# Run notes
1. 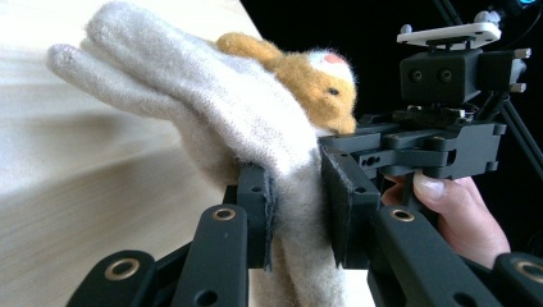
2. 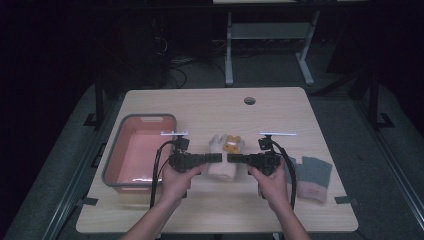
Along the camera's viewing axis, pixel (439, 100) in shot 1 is 0.18 m out.
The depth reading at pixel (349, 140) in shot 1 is 0.13 m.
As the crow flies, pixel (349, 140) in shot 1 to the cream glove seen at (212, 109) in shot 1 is 0.07 m.
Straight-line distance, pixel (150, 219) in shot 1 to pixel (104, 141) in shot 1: 0.06 m.
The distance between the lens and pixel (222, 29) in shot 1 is 0.40 m.
